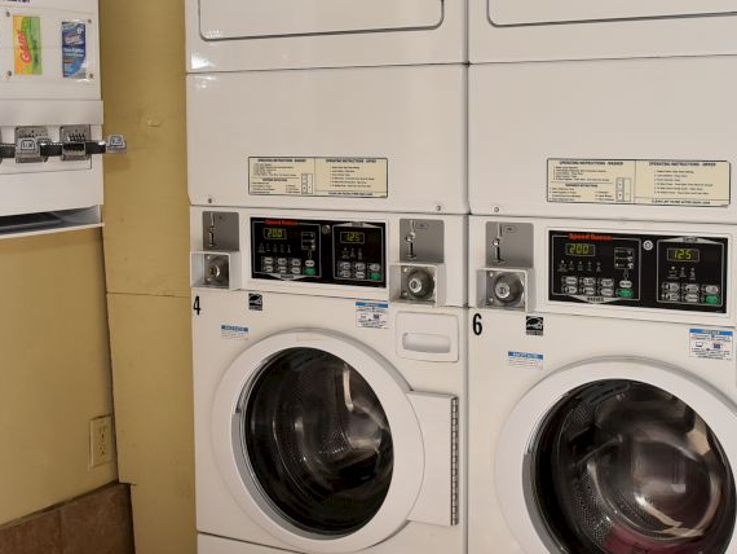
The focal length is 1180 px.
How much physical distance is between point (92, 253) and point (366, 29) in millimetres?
1064

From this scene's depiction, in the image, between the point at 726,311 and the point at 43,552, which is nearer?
the point at 726,311

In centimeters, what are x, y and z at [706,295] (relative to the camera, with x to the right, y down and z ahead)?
(67, 4, 233)

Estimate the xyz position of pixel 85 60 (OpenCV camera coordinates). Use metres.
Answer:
(-0.67, -0.52, 2.82)

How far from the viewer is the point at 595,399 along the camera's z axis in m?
2.55

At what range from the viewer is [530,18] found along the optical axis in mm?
2441

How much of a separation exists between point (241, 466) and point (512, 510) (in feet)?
2.35

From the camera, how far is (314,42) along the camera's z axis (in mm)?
2694

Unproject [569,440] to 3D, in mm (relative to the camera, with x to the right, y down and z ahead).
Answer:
(439, 355, 2590)

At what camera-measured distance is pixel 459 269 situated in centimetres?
259

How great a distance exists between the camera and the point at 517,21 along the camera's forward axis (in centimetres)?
246

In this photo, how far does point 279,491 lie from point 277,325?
1.41ft

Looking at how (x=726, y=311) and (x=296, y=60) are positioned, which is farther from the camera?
(x=296, y=60)

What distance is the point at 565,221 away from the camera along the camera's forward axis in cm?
247

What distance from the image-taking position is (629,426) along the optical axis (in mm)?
2529

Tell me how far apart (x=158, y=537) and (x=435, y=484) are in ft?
3.30

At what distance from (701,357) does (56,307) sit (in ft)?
5.46

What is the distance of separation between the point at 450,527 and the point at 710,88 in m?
1.11

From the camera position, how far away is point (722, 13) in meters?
2.25

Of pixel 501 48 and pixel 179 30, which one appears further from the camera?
pixel 179 30

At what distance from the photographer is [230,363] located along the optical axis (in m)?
2.91
